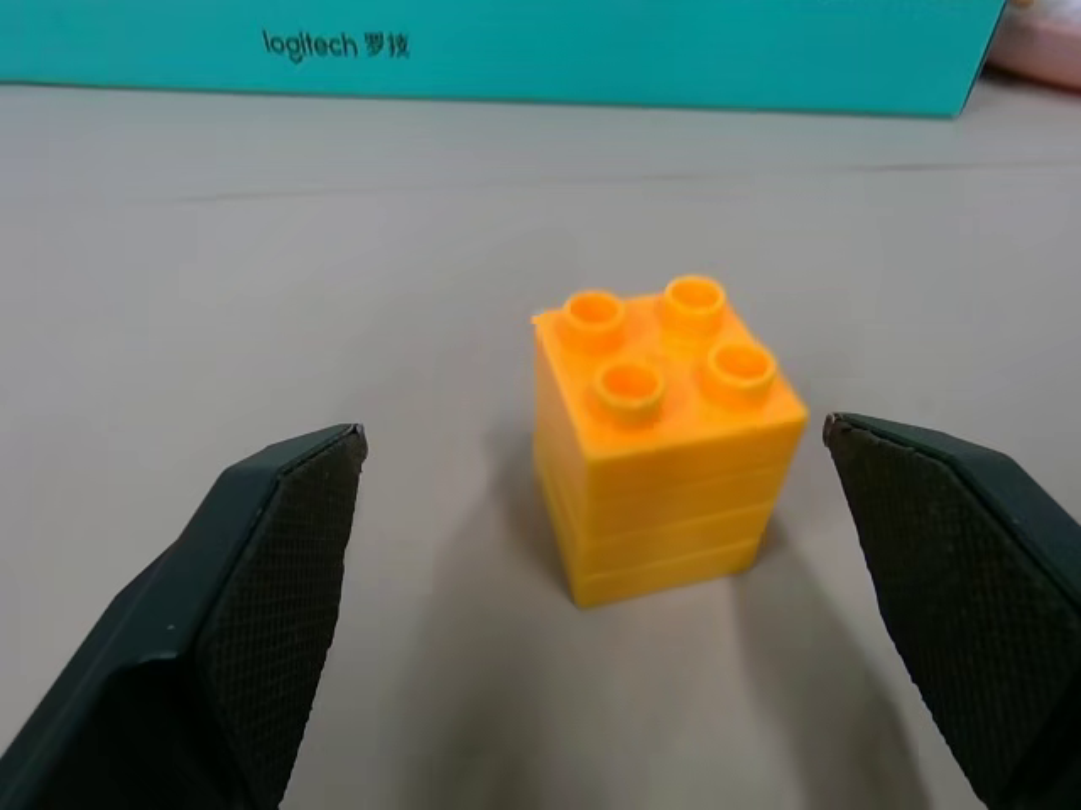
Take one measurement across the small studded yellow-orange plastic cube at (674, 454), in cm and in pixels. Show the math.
Physical size ≈ 4.9 cm
Edges: (637, 298), (704, 579)
Size in the image = sqrt((704 - 637)^2 + (579 - 298)^2) = 289 px
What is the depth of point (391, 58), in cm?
26.7
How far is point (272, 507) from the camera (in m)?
0.07
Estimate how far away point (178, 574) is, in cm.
6.1
